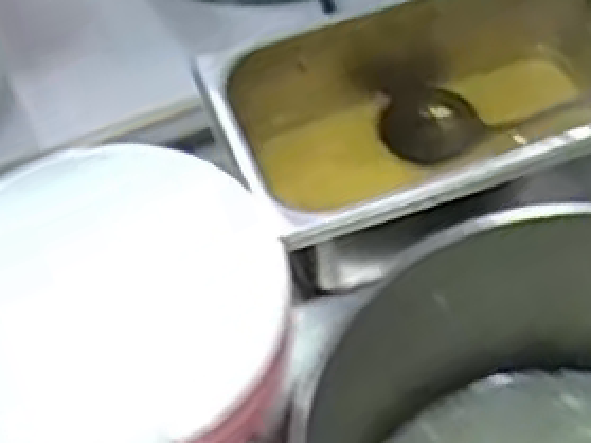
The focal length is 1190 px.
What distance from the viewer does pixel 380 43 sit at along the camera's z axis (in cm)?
79.9

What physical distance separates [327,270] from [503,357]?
14.6cm

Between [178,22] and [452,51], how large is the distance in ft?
0.712

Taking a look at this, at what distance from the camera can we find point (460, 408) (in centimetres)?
76.2

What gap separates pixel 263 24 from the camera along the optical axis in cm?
87.2

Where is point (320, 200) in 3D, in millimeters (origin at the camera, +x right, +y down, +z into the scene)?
(16, -14, 765)

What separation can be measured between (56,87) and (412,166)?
269mm

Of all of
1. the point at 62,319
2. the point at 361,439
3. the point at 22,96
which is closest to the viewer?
the point at 62,319

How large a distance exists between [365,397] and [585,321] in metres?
0.146

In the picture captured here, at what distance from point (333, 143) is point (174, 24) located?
196mm

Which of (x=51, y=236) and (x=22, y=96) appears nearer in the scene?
(x=51, y=236)

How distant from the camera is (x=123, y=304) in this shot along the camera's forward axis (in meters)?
0.628

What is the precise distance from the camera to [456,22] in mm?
795

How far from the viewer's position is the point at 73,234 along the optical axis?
2.121ft

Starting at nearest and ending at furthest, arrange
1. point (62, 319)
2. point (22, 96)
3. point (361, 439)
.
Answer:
point (62, 319) < point (361, 439) < point (22, 96)

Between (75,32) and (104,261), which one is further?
(75,32)

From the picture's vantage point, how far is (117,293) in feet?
2.068

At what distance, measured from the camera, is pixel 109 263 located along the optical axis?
638mm

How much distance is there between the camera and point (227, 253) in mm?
634

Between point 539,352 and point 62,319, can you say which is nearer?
point 62,319

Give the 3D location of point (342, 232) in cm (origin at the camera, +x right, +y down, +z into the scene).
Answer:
(2.7, 0.6, 69.7)

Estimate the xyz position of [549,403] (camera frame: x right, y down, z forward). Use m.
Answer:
(0.162, 0.116, 0.756)

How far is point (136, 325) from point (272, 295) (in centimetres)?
7.2
